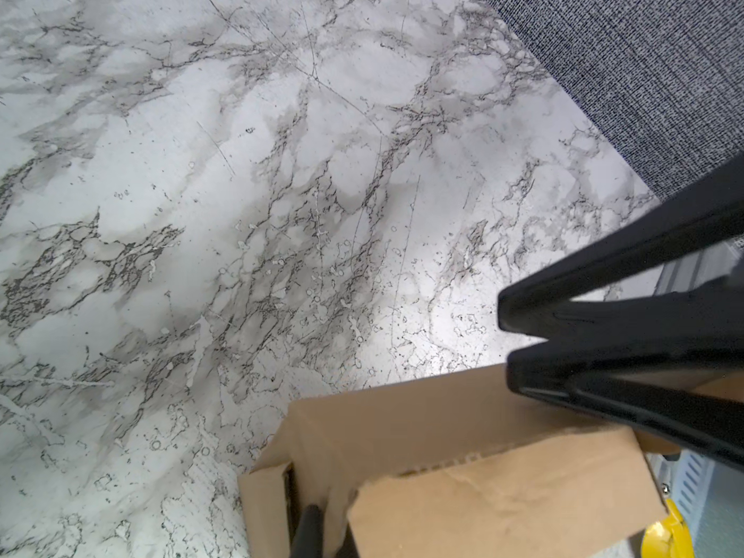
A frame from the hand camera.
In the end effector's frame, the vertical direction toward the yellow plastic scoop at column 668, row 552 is down.
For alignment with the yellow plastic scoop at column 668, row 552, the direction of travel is right.
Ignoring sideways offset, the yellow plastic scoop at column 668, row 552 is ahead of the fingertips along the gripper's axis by 12.4 centimetres.
